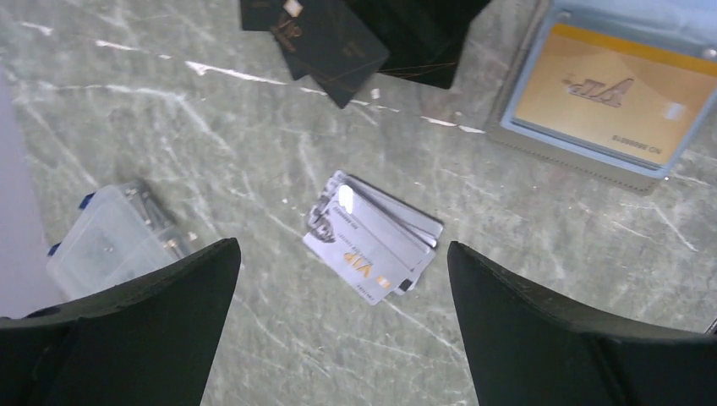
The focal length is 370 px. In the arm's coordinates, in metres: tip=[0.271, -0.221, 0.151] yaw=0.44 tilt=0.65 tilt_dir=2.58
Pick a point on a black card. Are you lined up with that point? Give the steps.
Black card: at (320, 31)
Going straight down, the gripper lands at: (422, 168)
Gap right in the picture ≈ -0.075 m
Gap up in the picture ≈ 0.094 m
Picture right, in the arm's axes = (cos(yaw), sin(yaw)) = (cos(0.44), sin(0.44)) = (0.905, 0.426)
Picture up, in the arm's axes = (-sin(yaw), cos(yaw)) = (-0.426, 0.905)
Move = gap right * picture right + gap up * picture up = -0.075 * (0.905, 0.426) + 0.094 * (-0.426, 0.905) = (-0.108, 0.053) m
New position = tip + move = (0.271, -0.221) + (-0.108, 0.053) = (0.163, -0.168) m
Length of the move = sqrt((-0.108)^2 + 0.053^2) = 0.120 m
Lined up (within 0.02 m)? 0.120 >= 0.02, so no
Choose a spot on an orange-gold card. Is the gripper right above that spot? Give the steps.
Orange-gold card: at (618, 92)
Going straight down, the gripper lands at: (422, 168)
Gap right in the picture ≈ 0.110 m
Gap up in the picture ≈ 0.059 m
Picture right, in the arm's axes = (cos(yaw), sin(yaw)) = (cos(0.44), sin(0.44)) = (0.905, 0.426)
Picture up, in the arm's axes = (-sin(yaw), cos(yaw)) = (-0.426, 0.905)
Move = gap right * picture right + gap up * picture up = 0.110 * (0.905, 0.426) + 0.059 * (-0.426, 0.905) = (0.074, 0.100) m
New position = tip + move = (0.271, -0.221) + (0.074, 0.100) = (0.345, -0.121) m
Length of the move = sqrt(0.074^2 + 0.100^2) = 0.124 m
Lined up (within 0.02 m)? 0.124 >= 0.02, so no
